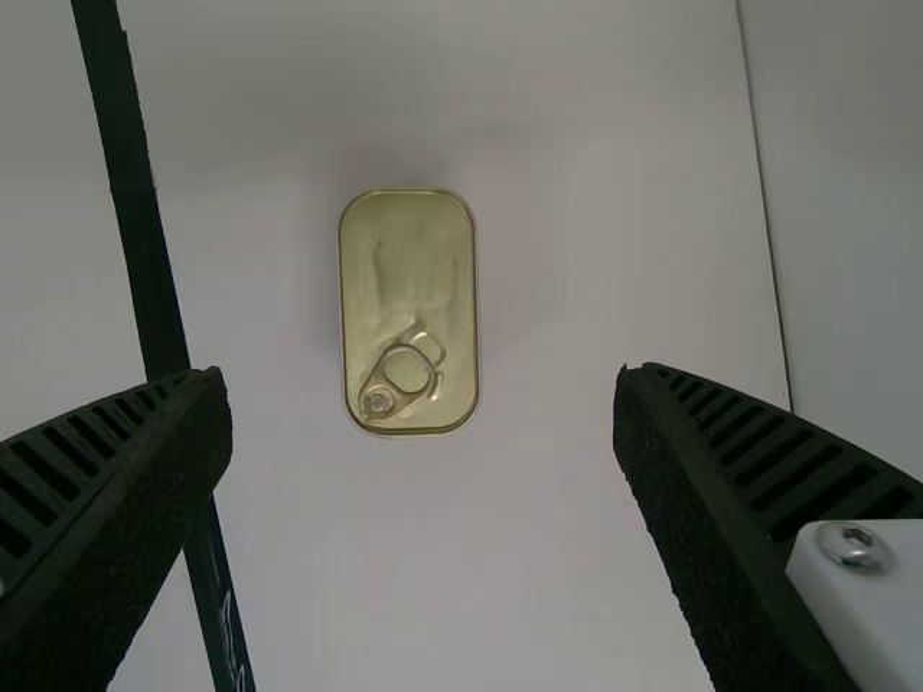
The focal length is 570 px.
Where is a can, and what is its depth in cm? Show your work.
Pixel: (408, 258)
Edges: (405, 190), (412, 435)
Span in the image = sqrt((412 - 405)^2 + (435 - 190)^2) = 245 px
Actual span ≈ 9.9 cm
Distance from the camera = focal length * actual span / span in the image = 570 * 9.9 / 245 = 23.0 cm
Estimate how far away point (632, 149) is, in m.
0.29
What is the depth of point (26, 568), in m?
0.06
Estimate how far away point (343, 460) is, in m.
0.28
